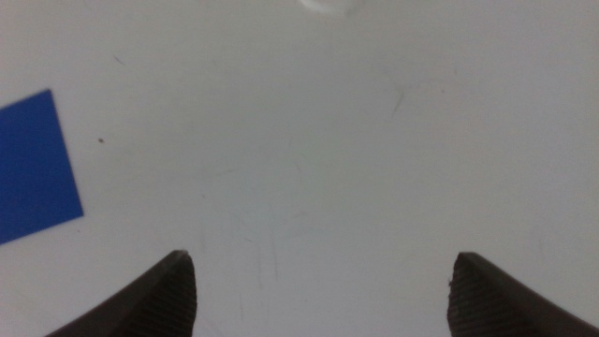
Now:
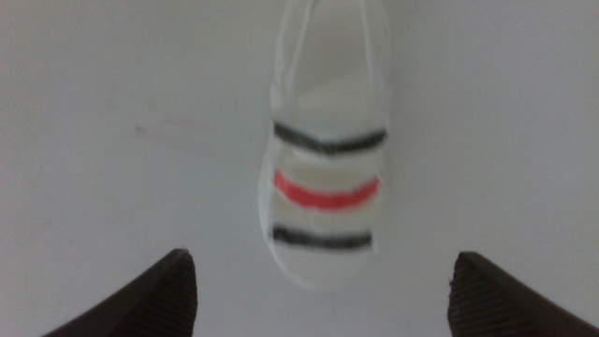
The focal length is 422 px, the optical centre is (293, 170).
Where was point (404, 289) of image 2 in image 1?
[381, 39]
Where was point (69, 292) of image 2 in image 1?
[157, 16]
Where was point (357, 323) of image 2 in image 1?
[343, 61]
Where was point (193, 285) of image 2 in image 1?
on the gripper
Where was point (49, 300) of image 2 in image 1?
[143, 20]
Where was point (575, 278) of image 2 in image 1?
[513, 44]
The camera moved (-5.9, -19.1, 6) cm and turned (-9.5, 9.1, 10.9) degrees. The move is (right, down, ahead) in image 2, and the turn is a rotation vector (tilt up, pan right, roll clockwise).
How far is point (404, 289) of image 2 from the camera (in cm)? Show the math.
In image 1: (381, 39)
Lens distortion: small
With the camera's turn undone = (381, 39) rotated by (9.5, -9.1, -10.9) degrees = (282, -49)
Disparity in y = -49 - 289 = -338 px
Pixels from centre = -49 - 170 = -219 px
Depth = (focal length · move down - pixels from centre · move ahead) / disparity = (422 · (-19.1) - (-219) · 6) / (-338) = (-8060.2 - (-1314)) / (-338) = -6746.2 / (-338) = 20.0 cm
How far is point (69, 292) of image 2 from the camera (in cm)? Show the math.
In image 1: (157, 16)
Lens distortion: small
With the camera's turn undone = (157, 16) rotated by (9.5, -9.1, -10.9) degrees = (25, -44)
Disparity in y = -44 - 292 = -336 px
Pixels from centre = -44 - 170 = -214 px
Depth = (focal length · move down - pixels from centre · move ahead) / disparity = (422 · (-19.1) - (-214) · 6) / (-336) = (-8060.2 - (-1284)) / (-336) = -6776.2 / (-336) = 20.2 cm
